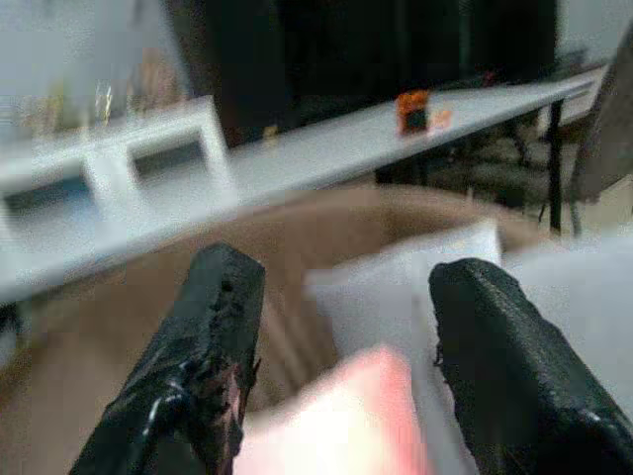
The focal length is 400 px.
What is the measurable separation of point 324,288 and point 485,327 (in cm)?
49.7

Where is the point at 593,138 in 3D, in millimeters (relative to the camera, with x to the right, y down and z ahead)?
(723, -248, 1055)

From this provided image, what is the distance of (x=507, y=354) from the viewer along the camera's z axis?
0.07m

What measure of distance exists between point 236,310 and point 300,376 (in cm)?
52.9

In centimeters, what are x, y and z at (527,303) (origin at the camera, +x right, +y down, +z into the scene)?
(3.8, 1.3, 7.4)

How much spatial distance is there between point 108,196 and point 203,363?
1.15m

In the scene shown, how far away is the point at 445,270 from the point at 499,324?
1.05 inches

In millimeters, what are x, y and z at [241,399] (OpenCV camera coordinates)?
(-13, 29, 71)

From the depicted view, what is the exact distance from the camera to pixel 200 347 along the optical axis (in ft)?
0.20

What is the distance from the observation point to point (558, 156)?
1.10 m

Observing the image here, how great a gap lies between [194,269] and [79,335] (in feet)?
1.59

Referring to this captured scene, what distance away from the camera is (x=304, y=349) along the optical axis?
0.57m

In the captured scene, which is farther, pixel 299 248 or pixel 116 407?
pixel 299 248

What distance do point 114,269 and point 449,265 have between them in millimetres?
570

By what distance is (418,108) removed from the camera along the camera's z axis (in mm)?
910

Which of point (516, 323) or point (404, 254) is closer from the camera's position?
point (516, 323)

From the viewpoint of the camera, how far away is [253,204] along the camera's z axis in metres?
0.74

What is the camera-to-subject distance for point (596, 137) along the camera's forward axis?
3.468 feet

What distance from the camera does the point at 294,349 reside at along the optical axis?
56.8 centimetres

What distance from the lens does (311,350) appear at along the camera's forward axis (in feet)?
1.88
